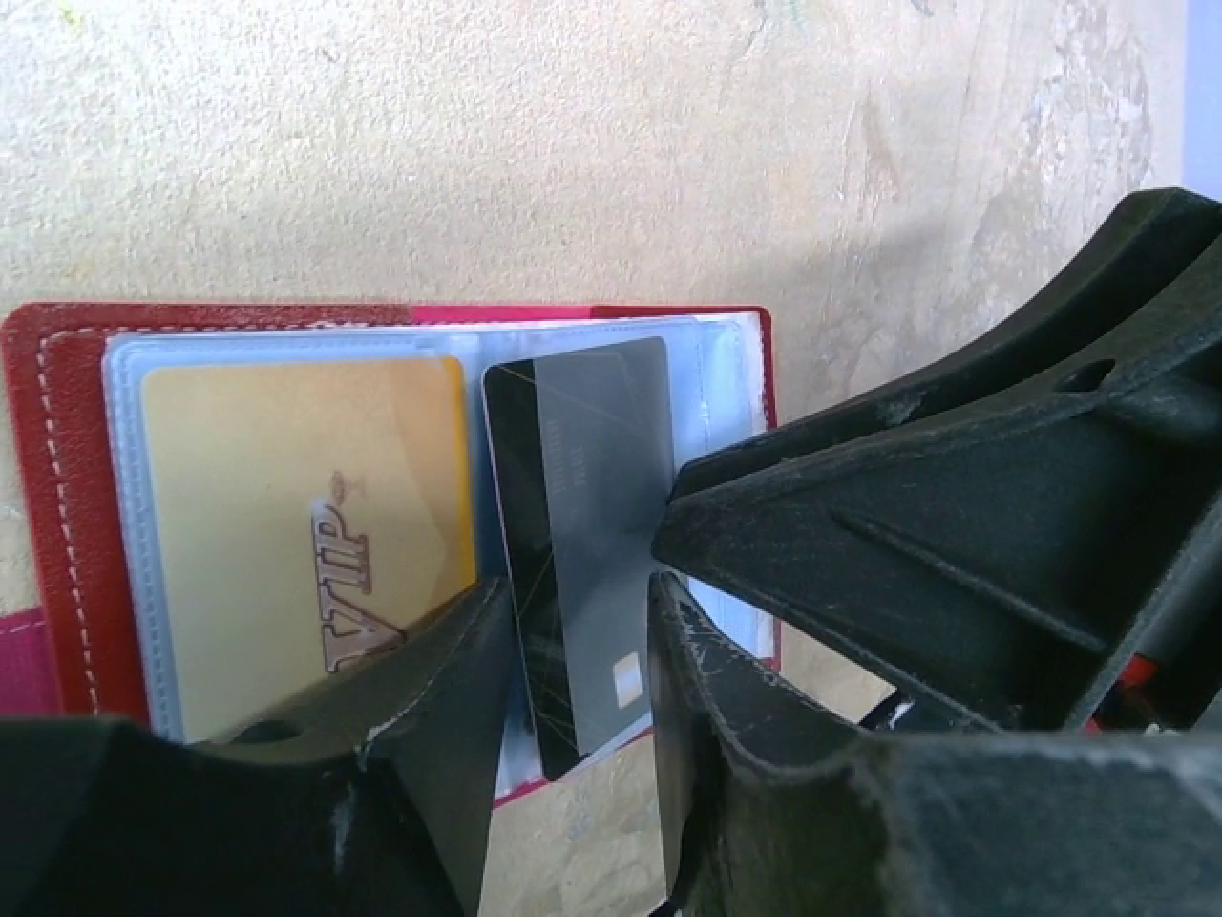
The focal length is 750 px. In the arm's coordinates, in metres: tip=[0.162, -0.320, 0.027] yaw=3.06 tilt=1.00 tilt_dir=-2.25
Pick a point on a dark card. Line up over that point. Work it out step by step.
Dark card: pixel (583, 478)
Where the gripper would land: (563, 585)
Gap right in the image ≈ 0.004 m
Gap up in the image ≈ 0.022 m
Image right, in the arm's axes = (cos(yaw), sin(yaw)) = (cos(3.06), sin(3.06)) = (-0.997, 0.082)
Image up, in the arm's axes = (-sin(yaw), cos(yaw)) = (-0.082, -0.997)
Move = gap right × image right + gap up × image up = 0.004 × (-0.997, 0.082) + 0.022 × (-0.082, -0.997) = (-0.006, -0.022) m
Goal = tip + move = (0.162, -0.320) + (-0.006, -0.022) = (0.156, -0.342) m
Distance to move = √((-0.006)² + (-0.022)²) = 0.023 m
Lined up to begin with (within 0.02 m)? 0.023 ≥ 0.02, so no
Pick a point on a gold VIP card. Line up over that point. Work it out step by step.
Gold VIP card: pixel (306, 516)
Where the gripper would land: (563, 585)
Gap right in the image ≈ -0.050 m
Gap up in the image ≈ 0.018 m
Image right, in the arm's axes = (cos(yaw), sin(yaw)) = (cos(3.06), sin(3.06)) = (-0.997, 0.082)
Image up, in the arm's axes = (-sin(yaw), cos(yaw)) = (-0.082, -0.997)
Move = gap right × image right + gap up × image up = -0.050 × (-0.997, 0.082) + 0.018 × (-0.082, -0.997) = (0.048, -0.022) m
Goal = tip + move = (0.162, -0.320) + (0.048, -0.022) = (0.210, -0.342) m
Distance to move = √(0.048² + (-0.022)²) = 0.053 m
Lined up to begin with (within 0.02 m)? 0.053 ≥ 0.02, so no
